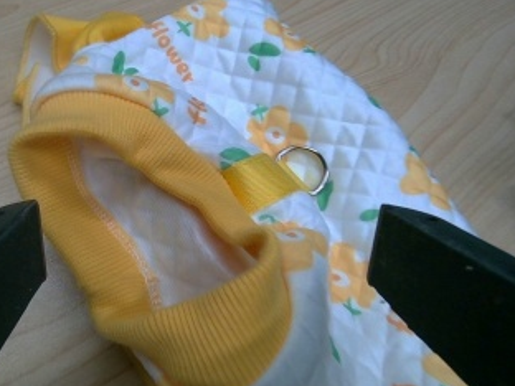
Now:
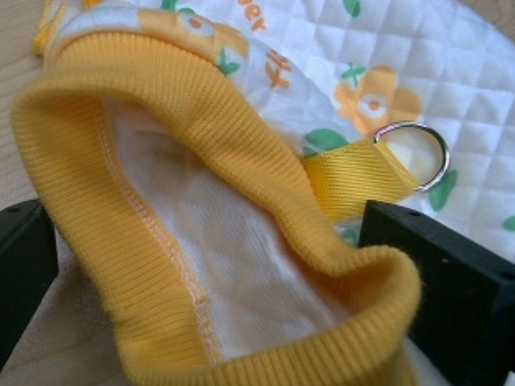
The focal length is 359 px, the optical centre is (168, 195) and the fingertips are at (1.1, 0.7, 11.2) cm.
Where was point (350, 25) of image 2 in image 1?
[255, 77]
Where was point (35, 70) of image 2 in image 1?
[14, 113]
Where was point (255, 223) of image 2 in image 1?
[185, 219]
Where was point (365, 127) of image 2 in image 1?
[271, 150]
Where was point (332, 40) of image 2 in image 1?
[243, 87]
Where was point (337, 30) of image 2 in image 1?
[246, 80]
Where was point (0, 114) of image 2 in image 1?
out of view
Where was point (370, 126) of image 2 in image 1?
[274, 149]
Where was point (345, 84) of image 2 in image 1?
[255, 119]
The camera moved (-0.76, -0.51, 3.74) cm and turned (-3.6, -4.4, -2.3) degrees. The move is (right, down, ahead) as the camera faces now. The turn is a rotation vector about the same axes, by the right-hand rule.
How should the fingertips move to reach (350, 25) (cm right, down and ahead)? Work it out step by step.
Same point in image 1: (255, 77)
Lens distortion: small
Without the rotation = (255, 77) rotated by (3.6, 4.4, 2.3) degrees = (293, 53)
Shift in x = 293 − 350 = -57 px
Pixels from centre = 293 − 168 = 125 px
Depth = (focal length × move right − pixels from centre × move ahead) / shift = (359 × (-0.76) − 125 × 3.74) / (-57) = (-272.84 − 467.5) / (-57) = -740.34 / (-57) = 13.0 cm
Right of the camera = (x − centre x) × depth / focal length = (350 − 168) × 13.0 / 359 = 6.6 cm
Down from the camera = (y − centre y) × depth / focal length = (25 − 195) × 13.0 / 359 = -6.2 cm
Offset = (right, down, depth) − fingertips = (6.6, -6.2, 13.0) − (1.1, 0.7, 11.2) = (5.5, -6.9, 1.8) cm
Between the fingers? no
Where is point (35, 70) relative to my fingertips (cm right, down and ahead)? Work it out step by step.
Same point in image 1: (14, 113)
Lens distortion: small
Without the rotation = (14, 113) rotated by (3.6, 4.4, 2.3) degrees = (47, 86)
Shift in y = 86 − 70 = 16 px
Pixels from centre = 86 − 195 = -109 px
Depth = (focal length × move down − pixels from centre × move ahead) / shift = (359 × (-0.51) − (-109) × 3.74) / 16 = (-183.09 − (-407.66)) / 16 = 224.57 / 16 = 14.0 cm
Right of the camera = (x − centre x) × depth / focal length = (35 − 168) × 14.0 / 359 = -5.2 cm
Down from the camera = (y − centre y) × depth / focal length = (70 − 195) × 14.0 / 359 = -4.9 cm
Offset = (right, down, depth) − fingertips = (-5.2, -4.9, 14.0) − (1.1, 0.7, 11.2) = (-6.3, -5.6, 2.8) cm
Between the fingers? no
